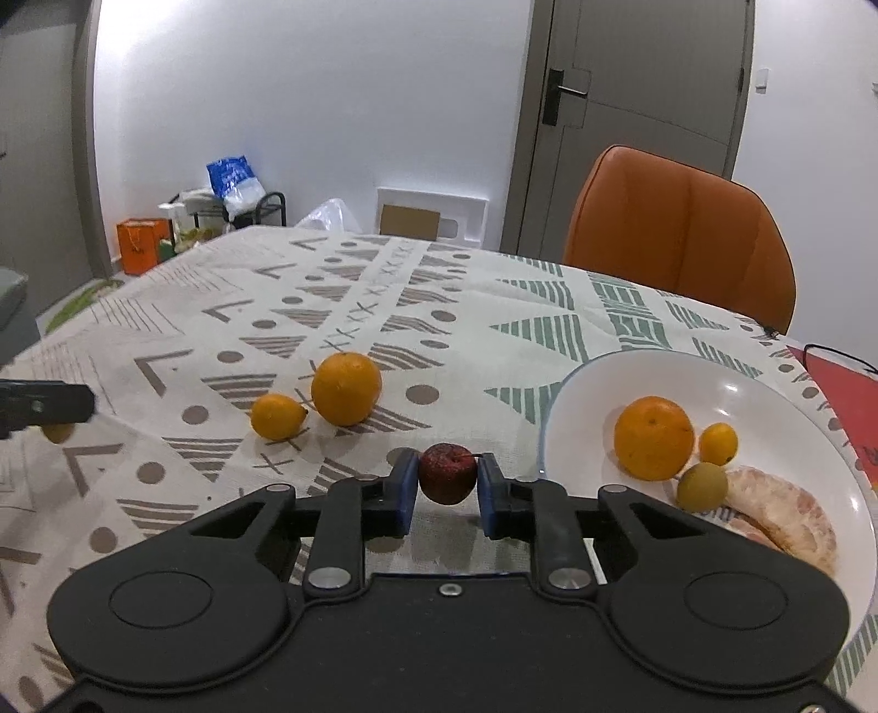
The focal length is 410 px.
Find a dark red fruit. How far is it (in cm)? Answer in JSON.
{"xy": [446, 471], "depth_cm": 12.8}
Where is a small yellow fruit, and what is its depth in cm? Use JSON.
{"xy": [275, 417], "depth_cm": 18.9}
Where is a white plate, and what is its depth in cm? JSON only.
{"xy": [782, 441], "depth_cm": 19.1}
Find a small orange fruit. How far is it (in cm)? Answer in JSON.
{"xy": [653, 436], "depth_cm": 17.4}
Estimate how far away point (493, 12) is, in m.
1.12
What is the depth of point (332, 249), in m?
0.42
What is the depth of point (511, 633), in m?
0.05
